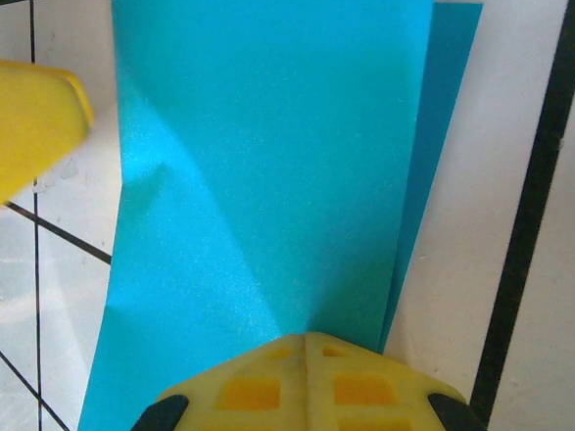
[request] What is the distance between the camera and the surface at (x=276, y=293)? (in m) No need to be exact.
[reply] ~0.10 m.
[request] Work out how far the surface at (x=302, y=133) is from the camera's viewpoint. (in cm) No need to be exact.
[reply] ~8 cm.
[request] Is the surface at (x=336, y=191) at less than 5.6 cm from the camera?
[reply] No.
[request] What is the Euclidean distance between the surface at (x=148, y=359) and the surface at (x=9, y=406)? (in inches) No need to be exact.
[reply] ~7 in.
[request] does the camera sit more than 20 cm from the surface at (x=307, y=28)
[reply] No.
